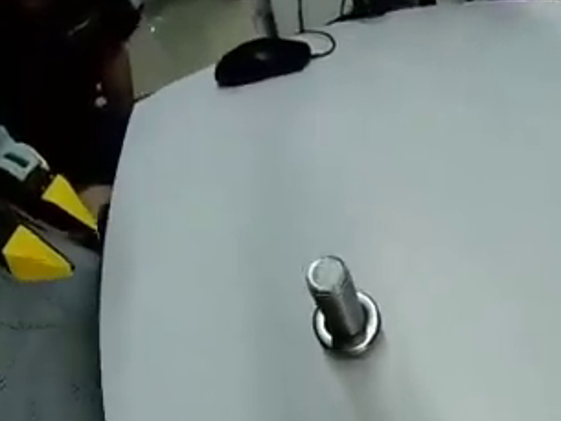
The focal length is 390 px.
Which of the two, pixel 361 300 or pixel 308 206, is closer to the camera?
pixel 361 300

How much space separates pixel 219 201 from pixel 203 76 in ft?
0.82

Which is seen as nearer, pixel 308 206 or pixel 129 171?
pixel 308 206

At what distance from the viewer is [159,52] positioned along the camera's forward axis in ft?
9.19

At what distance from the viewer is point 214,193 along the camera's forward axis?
325 mm

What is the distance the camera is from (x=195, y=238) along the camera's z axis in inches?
11.81

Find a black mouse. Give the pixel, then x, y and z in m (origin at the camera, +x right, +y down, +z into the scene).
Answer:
(258, 61), at (-0.035, -0.166, 0.417)

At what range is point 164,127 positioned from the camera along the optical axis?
434 millimetres

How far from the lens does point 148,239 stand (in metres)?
0.32

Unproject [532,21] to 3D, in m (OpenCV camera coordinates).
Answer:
(0.302, -0.278, 0.402)

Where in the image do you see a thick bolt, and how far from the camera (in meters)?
(341,307), 0.167 meters

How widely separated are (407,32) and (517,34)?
13.6cm

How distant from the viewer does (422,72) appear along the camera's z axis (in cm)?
35.8

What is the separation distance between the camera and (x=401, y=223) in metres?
0.25

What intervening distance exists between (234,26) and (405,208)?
2.78 meters

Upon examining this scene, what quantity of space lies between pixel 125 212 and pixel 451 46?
1.235 ft

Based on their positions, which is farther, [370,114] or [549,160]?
[370,114]

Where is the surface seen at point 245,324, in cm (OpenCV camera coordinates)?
(-2.4, 6.9, 23.8)

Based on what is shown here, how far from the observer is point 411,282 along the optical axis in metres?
0.22
